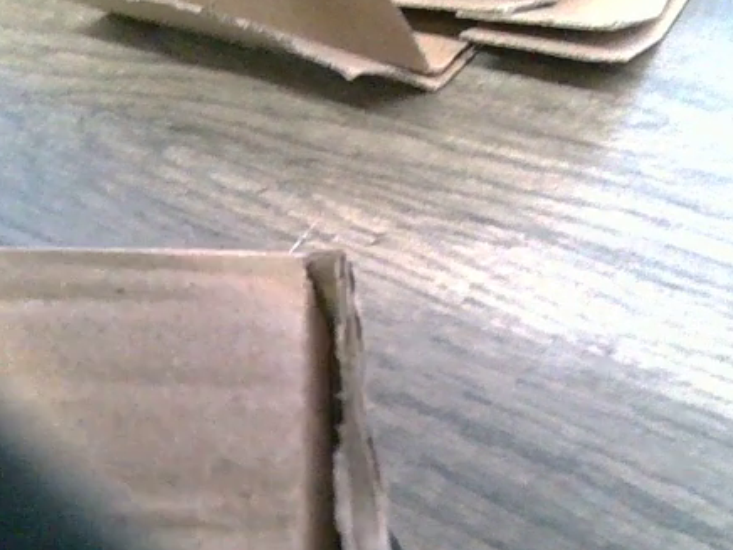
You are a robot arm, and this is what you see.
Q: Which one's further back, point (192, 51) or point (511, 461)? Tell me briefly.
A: Probably point (192, 51).
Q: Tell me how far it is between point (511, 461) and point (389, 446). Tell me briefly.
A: Straight line: 27 millimetres.
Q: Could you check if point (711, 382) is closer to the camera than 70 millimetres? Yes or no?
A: No.
